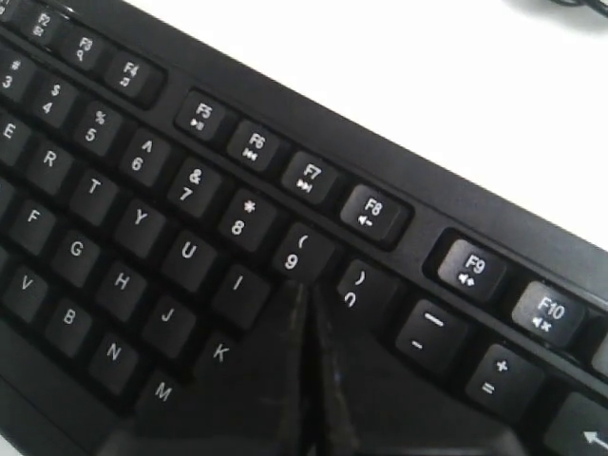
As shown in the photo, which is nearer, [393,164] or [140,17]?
[393,164]

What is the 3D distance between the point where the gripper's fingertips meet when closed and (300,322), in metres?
0.029

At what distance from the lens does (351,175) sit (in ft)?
0.419

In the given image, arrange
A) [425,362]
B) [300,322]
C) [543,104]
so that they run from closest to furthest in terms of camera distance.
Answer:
[300,322]
[425,362]
[543,104]

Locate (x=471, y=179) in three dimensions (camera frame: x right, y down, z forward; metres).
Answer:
(0.050, -0.009, 0.141)

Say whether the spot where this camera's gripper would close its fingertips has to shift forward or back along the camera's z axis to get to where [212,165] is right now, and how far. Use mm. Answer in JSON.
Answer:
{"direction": "forward", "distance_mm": 18}

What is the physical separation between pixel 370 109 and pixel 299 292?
7.0cm

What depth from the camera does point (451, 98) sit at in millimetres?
145

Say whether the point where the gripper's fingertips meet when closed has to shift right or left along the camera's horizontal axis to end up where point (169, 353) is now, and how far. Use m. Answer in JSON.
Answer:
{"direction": "left", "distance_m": 0.040}

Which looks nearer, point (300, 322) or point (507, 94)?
point (300, 322)

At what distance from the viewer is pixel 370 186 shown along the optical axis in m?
0.126

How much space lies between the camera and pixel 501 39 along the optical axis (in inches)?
5.66

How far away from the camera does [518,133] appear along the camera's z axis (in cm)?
14.0

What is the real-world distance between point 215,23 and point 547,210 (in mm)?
124

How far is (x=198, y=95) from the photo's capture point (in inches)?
5.49

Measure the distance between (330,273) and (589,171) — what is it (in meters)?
0.080

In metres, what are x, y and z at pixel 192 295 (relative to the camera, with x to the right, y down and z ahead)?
(-0.032, 0.025, 0.135)

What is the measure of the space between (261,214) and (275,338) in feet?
0.169

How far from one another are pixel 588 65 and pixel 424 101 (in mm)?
47

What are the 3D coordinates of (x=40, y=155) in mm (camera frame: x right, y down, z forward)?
(-85, -17, 152)

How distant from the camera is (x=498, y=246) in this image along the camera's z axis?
0.117 metres

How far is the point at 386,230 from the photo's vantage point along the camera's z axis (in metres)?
0.122

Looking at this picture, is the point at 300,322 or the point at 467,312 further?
the point at 467,312

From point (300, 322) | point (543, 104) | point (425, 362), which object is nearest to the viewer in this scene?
point (300, 322)

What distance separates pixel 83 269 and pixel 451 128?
12.1 centimetres

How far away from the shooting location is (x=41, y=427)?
14.9 centimetres

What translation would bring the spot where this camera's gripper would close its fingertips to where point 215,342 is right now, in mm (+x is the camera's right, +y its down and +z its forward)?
(-26, 4, 12)
